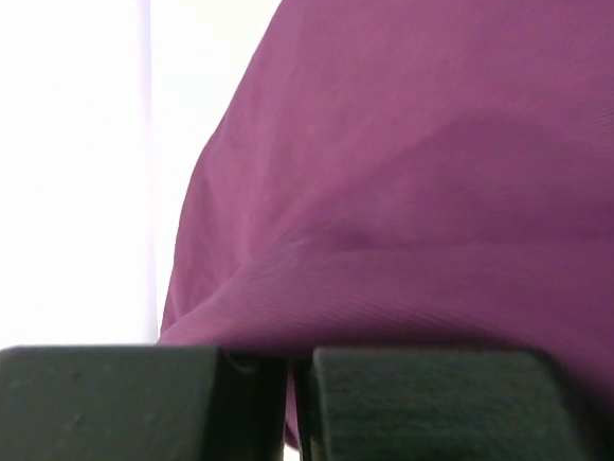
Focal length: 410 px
Find the depth of the spot at (208, 74). [centimeters] Tell me briefly.
Answer:
Somewhere near 42.6 centimetres.
how much further is the spot at (107, 338) than the spot at (206, 90) from the cam
[centimeters] Tell me briefly.
Answer:
About 23.9 centimetres.
What's the depth of the spot at (229, 33) in this frame? [centimeters] Tell me briefly.
Answer:
Maybe 37.1 centimetres.
